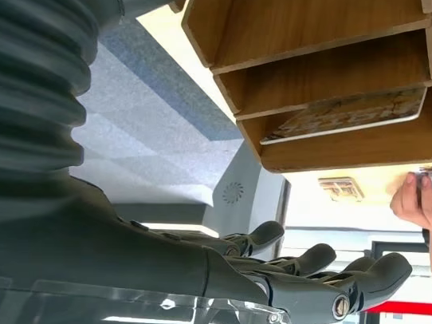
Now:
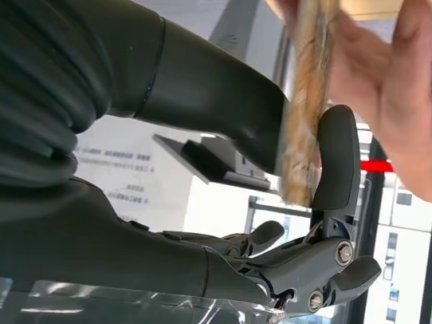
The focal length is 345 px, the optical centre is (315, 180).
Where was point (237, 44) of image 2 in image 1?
[243, 193]
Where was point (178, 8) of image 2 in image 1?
[181, 149]
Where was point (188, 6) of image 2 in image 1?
[191, 148]
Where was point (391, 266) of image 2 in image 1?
out of view
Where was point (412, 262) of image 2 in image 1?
out of view
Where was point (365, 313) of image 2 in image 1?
out of view
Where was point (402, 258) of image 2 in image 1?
out of view
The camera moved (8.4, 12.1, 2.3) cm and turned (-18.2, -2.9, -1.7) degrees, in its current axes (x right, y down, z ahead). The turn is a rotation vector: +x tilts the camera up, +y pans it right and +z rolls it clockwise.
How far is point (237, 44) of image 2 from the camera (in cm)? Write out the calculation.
Match in image 1: (243, 193)
Lens distortion: small
Corrected for the turn = (243, 193) rotated by (18.2, 2.9, 1.7) degrees = (260, 79)
Shift in y = 79 - 44 = 35 px
Pixels from centre = 79 - 180 = -101 px
Depth = (focal length * move down - pixels from centre * move ahead) / shift = (345 * 12.1 - (-101) * 2.3) / 35 = (4174.5 - (-232.3)) / 35 = 4406.8 / 35 = 125.9 cm
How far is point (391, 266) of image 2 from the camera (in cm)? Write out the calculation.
Match in image 1: out of view, so can't triangulate
Depth by eye ~ 325.3 cm
